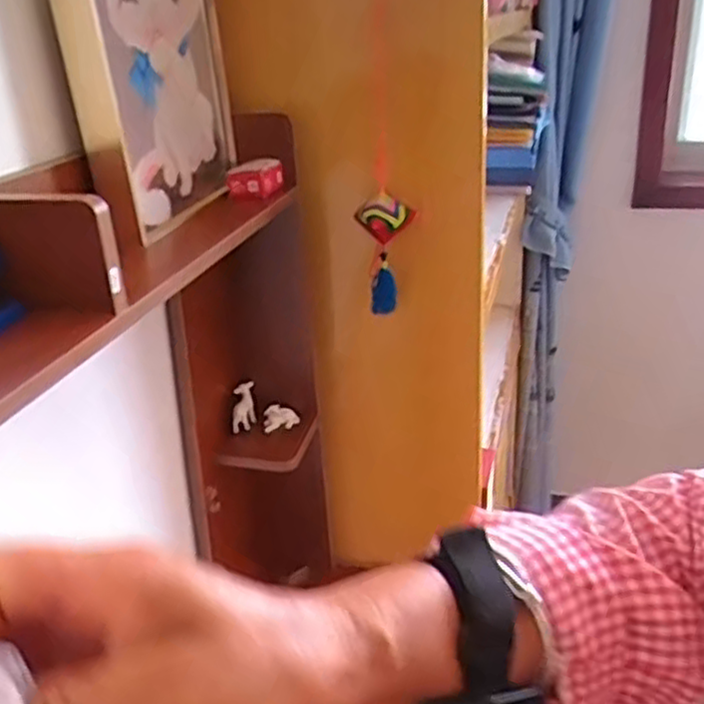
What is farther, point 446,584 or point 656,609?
point 656,609

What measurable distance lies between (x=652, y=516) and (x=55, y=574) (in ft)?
0.826

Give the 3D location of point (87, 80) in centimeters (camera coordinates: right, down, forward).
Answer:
(-19.5, -20.0, 54.3)

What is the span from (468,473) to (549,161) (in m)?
0.759

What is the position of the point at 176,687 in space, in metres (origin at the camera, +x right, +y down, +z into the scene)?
(-0.048, 0.092, 0.202)

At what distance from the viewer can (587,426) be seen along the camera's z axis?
1.862 m

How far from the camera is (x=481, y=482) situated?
93.8 cm

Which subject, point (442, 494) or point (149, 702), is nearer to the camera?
point (149, 702)

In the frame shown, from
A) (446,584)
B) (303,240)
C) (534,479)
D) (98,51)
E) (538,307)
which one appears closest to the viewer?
(446,584)

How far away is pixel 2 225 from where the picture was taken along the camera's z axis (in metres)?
0.457

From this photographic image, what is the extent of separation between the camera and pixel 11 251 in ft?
1.513

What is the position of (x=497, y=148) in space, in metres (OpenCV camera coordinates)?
(0.249, -0.350, 1.267)

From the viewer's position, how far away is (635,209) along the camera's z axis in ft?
4.922

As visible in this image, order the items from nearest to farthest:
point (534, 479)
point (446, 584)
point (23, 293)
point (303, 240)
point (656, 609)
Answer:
point (446, 584) → point (656, 609) → point (23, 293) → point (303, 240) → point (534, 479)

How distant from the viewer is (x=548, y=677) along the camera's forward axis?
0.286m

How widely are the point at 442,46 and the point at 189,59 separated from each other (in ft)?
0.786

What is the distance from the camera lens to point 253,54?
2.763ft

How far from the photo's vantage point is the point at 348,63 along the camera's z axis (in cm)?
78.0

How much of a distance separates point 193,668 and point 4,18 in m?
0.483

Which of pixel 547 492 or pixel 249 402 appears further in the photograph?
pixel 547 492

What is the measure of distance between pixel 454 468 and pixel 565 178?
100.7cm

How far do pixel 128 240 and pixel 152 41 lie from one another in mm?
167

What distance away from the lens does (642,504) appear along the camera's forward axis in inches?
13.35
